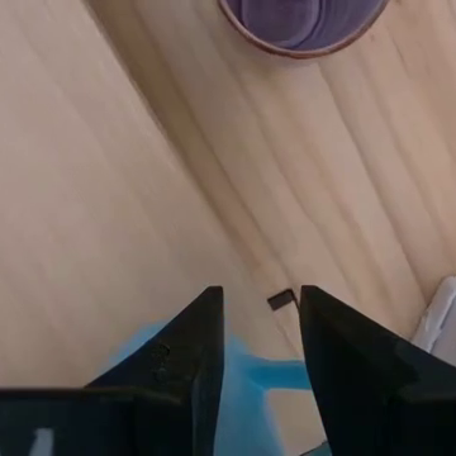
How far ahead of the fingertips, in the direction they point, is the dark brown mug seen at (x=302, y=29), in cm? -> 21.2 centimeters.
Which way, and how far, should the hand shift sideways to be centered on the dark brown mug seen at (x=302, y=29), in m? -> 0.041 meters right.
